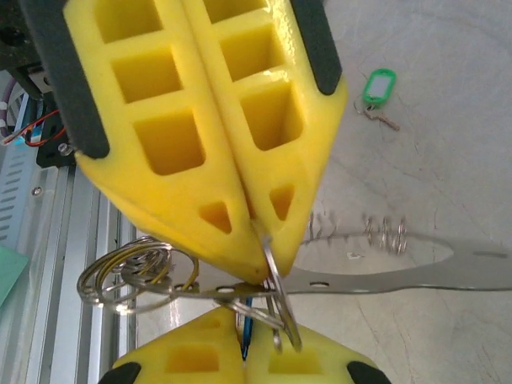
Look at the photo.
[request] In the robot's wrist image, does the tool tip move up or down to aim at the tiny mint-green-headed key at [379, 86]?
[reply] Up
[request] How far ahead, along the approach direction, is the rail at [66, 219] from the gripper fingers? Use cm. Round it. Don't use digits.
[reply] Twenty centimetres
[request] Give me the side offset to the tiny mint-green-headed key at [379, 86], measured from the fingertips. Use cm. Round it. Don't use digits.
[reply] Twelve centimetres right
[request] tcp to the tiny mint-green-headed key at [379, 86] along the approach axis, how far
Use cm. Round it. Don't use digits.
[reply] Twenty-five centimetres
[request] How far is the tiny blue-headed key at [245, 345] from my fingertips? Use cm. Round it. Don't use digits.
[reply] Two centimetres
[request] For alignment with the rail at [66, 219], is a rightward move of the end effector required?
[reply] No
